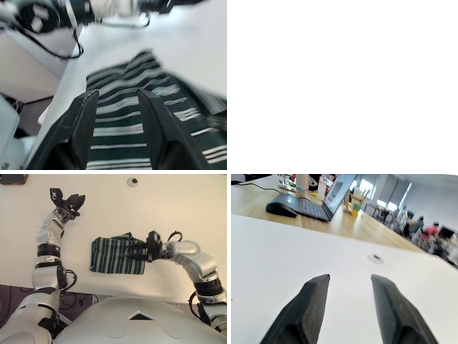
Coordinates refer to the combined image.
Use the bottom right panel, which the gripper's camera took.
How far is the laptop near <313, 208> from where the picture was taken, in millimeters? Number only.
519
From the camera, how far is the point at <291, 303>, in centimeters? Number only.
6.0
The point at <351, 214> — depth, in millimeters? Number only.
794
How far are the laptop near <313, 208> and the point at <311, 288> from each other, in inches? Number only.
21.8
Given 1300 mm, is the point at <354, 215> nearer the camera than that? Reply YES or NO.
YES
